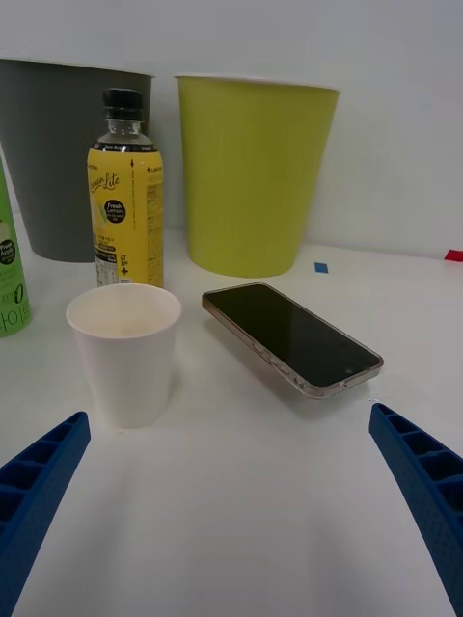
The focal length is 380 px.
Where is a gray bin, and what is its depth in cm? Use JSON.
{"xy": [47, 127], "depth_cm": 40.9}
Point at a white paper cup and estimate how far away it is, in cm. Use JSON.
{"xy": [125, 345], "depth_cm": 21.8}
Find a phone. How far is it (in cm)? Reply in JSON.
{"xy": [313, 357], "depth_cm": 29.0}
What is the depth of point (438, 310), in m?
0.467
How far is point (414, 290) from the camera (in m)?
0.515
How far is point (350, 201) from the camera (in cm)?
61.0
